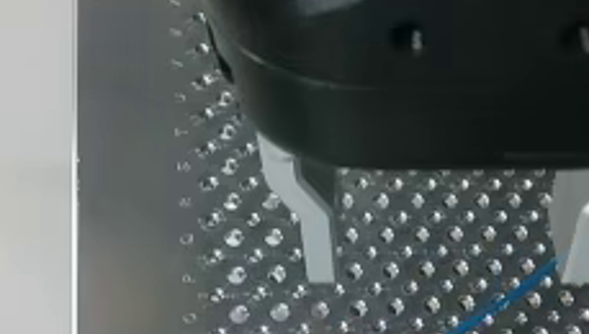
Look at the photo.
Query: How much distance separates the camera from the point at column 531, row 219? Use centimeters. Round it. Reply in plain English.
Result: Depth: 43 cm.
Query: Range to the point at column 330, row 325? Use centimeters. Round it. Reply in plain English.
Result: The camera is 38 cm from the point at column 330, row 325.
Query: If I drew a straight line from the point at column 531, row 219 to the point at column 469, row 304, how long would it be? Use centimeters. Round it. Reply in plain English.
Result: Looks like 7 cm.
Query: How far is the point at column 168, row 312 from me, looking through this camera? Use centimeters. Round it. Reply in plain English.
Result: Approximately 37 cm.
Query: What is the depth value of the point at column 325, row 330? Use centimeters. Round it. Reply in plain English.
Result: Around 38 cm.
